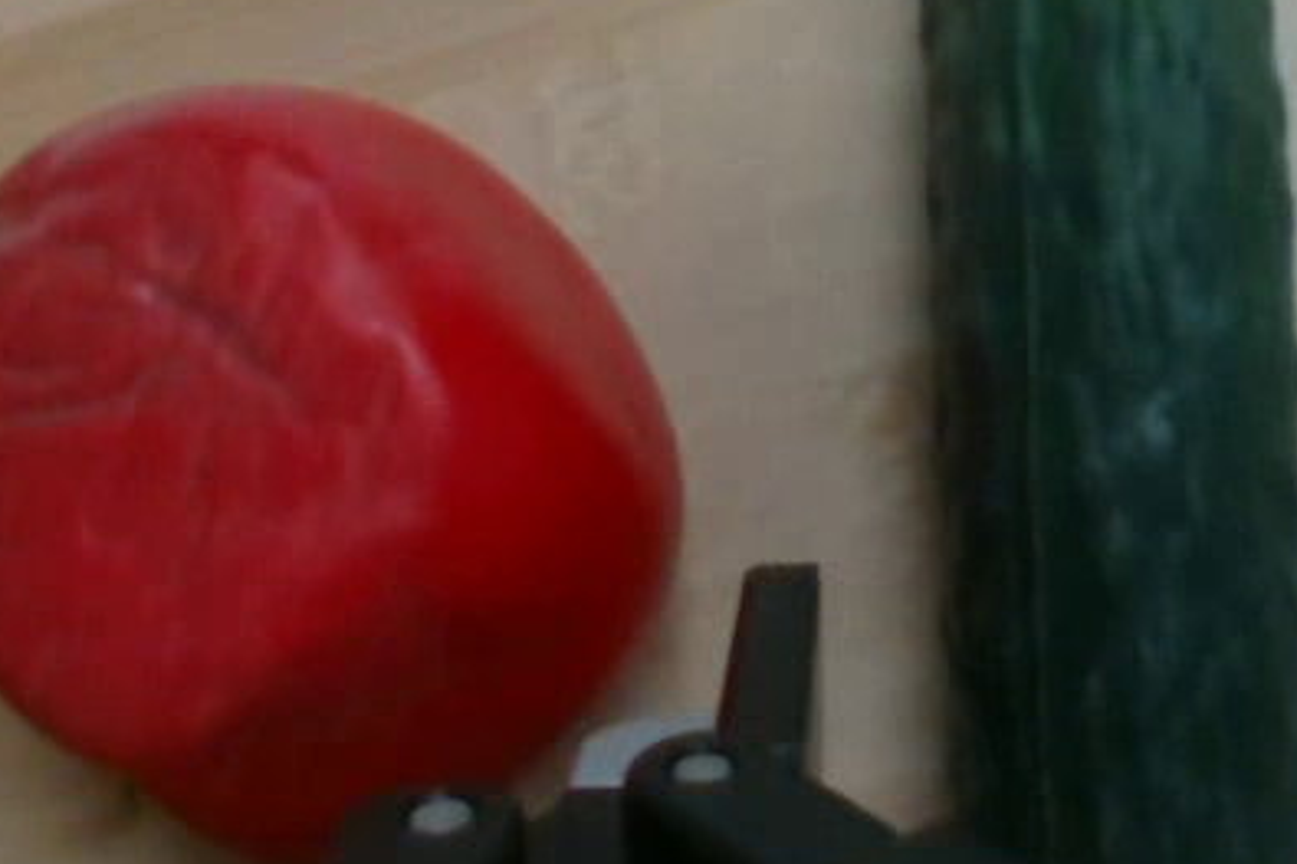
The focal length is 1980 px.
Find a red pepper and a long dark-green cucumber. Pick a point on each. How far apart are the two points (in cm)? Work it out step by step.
Red pepper: pixel (264, 454), depth ≈ 18.2 cm
Long dark-green cucumber: pixel (1131, 432), depth ≈ 19.3 cm
Difference across the image ≈ 8.0 cm
Depth difference = 19.3 − 18.2 = 1.1 cm
Straight-line distance = √(difference across the image² + depth difference²) = √(8.0² + 1.1²) = 8.1 cm
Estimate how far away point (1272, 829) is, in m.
0.192
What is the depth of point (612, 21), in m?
0.249
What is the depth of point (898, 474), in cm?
23.7
